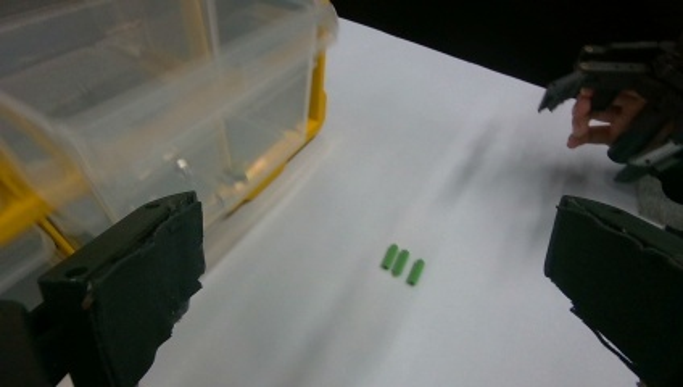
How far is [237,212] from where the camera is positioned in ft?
1.034

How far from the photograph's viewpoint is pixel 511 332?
26.7cm

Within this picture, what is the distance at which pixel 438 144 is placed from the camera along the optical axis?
1.341 feet

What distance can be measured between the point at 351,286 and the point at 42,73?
22.8cm

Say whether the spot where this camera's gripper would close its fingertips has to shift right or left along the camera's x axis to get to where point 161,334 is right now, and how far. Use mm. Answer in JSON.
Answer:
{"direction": "left", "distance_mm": 48}

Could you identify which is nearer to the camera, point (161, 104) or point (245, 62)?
point (161, 104)

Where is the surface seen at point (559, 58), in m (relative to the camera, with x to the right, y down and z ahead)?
(0.331, -0.202, 0.520)

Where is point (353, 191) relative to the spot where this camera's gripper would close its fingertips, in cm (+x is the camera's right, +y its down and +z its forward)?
(0.3, -0.9, 23.5)

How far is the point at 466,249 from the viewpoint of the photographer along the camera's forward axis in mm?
315

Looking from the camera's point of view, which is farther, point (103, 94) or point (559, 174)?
point (559, 174)

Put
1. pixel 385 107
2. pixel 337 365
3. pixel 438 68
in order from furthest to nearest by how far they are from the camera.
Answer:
pixel 438 68 > pixel 385 107 > pixel 337 365

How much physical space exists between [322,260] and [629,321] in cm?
24.4

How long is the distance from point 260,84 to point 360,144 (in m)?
0.156

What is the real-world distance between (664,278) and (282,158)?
0.310m

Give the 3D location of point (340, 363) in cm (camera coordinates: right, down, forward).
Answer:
(0.1, 11.8, 24.0)

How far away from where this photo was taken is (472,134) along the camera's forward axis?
42.7 centimetres

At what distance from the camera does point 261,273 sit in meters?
0.278

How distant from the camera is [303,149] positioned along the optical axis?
37.9 cm

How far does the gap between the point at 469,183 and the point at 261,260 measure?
0.753 ft

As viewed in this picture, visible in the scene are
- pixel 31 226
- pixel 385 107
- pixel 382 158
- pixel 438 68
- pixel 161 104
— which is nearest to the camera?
pixel 31 226

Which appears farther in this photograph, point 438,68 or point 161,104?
point 438,68

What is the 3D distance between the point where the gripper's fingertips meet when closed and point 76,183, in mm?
161

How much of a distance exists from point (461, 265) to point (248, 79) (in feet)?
0.757

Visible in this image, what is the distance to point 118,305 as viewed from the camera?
0.060m

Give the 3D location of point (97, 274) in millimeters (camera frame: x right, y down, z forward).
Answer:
(-40, 14, 57)

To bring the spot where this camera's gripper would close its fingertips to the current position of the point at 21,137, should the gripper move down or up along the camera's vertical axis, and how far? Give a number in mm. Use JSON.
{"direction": "up", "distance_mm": 31}

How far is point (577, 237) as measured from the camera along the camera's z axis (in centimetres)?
6.9
